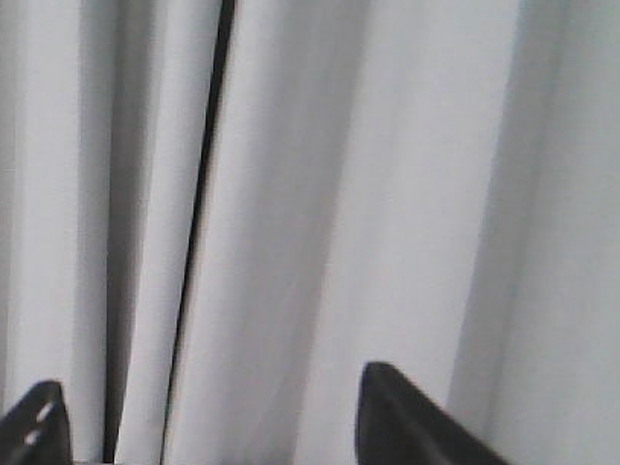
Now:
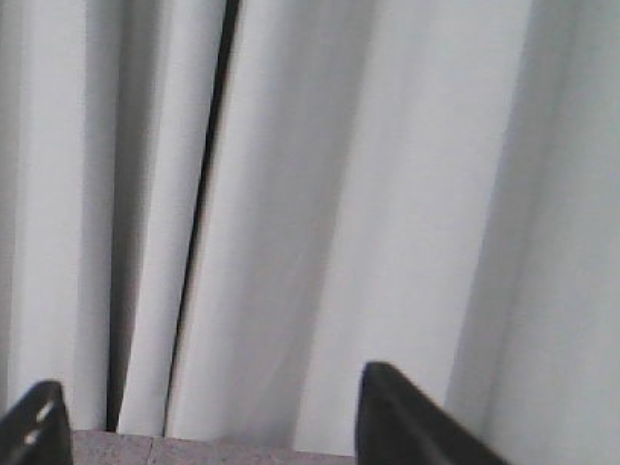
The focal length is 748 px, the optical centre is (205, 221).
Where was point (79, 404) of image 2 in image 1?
[76, 434]
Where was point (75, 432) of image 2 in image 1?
[72, 463]
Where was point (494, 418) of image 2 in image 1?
[492, 441]
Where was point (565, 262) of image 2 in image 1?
[558, 284]
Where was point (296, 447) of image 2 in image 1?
out of view
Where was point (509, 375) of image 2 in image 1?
[506, 397]
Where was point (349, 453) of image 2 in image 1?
out of view
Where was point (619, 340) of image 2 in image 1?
[614, 361]
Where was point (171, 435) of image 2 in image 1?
out of view
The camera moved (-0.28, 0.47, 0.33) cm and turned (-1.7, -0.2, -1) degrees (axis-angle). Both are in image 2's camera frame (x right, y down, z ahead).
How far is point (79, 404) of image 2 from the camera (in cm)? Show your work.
Same point in image 1: (76, 434)
Lens distortion: small
With the camera's turn undone = (76, 434) rotated by (1.7, 0.2, 1) degrees = (76, 408)
Parallax in y = 408 - 404 = 4 px, too small to triangulate
Depth ≈ 66.2 cm
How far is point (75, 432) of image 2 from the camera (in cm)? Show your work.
Same point in image 1: (72, 463)
Lens distortion: small
With the camera's turn undone = (72, 463) rotated by (1.7, 0.2, 1) degrees = (72, 436)
Parallax in y = 436 - 432 = 4 px, too small to triangulate
Depth ≈ 66.2 cm
